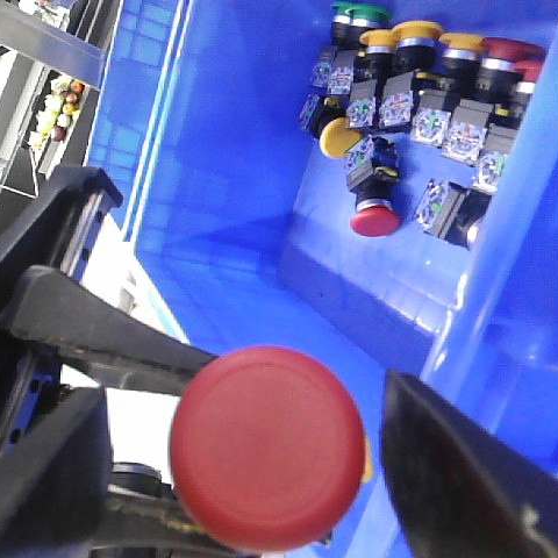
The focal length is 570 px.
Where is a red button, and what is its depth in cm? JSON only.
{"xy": [266, 435], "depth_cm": 10.6}
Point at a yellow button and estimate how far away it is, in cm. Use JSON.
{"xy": [463, 41], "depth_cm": 36.3}
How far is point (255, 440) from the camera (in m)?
0.106
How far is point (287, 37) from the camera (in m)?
0.545
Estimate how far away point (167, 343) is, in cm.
16.2
